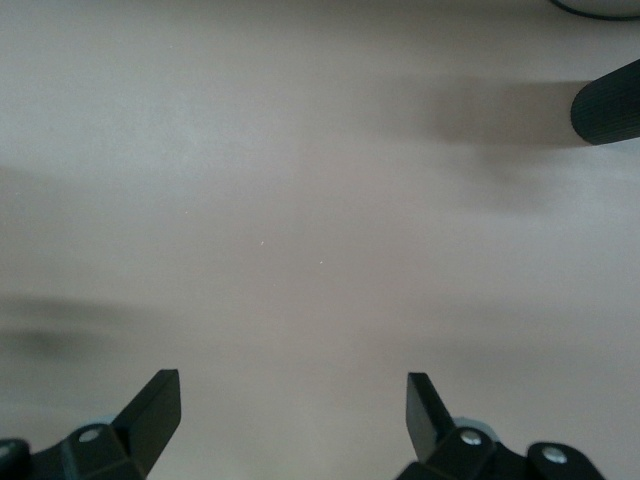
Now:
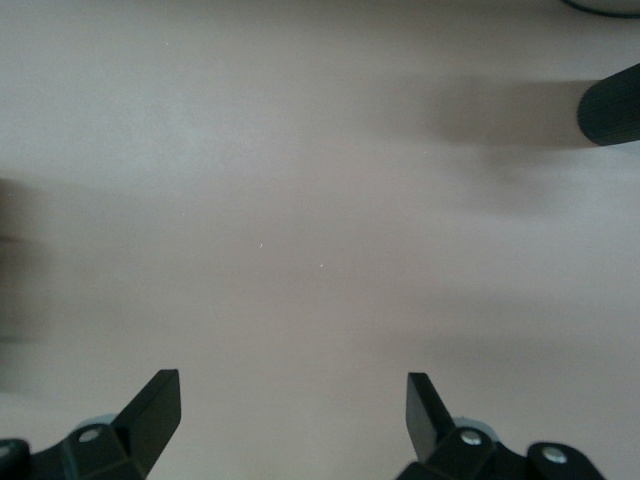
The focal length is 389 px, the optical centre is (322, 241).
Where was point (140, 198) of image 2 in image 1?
[143, 197]
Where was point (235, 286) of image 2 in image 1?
[236, 283]
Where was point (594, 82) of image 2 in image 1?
[586, 83]
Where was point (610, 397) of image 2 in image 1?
[606, 392]
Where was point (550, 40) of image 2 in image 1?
[543, 42]
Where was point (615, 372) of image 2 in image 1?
[610, 368]
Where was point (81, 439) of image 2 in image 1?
on the gripper
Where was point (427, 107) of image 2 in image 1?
[424, 107]
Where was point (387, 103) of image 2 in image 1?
[385, 104]
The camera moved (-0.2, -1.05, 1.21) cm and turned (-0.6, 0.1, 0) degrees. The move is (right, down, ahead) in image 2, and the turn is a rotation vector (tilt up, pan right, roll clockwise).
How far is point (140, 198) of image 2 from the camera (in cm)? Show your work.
In image 1: (143, 197)
Lens distortion: small
Corrected for the turn = (143, 197) rotated by (0.6, -0.1, 0) degrees = (142, 193)
Shift in y = 193 - 198 = -5 px, too small to triangulate
Depth by eye: about 60.5 cm
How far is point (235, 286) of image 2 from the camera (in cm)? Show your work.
In image 1: (236, 283)
Lens distortion: small
Corrected for the turn = (236, 283) rotated by (0.6, -0.1, 0) degrees = (235, 279)
Shift in y = 279 - 286 = -7 px, too small to triangulate
Depth by eye: about 61.6 cm
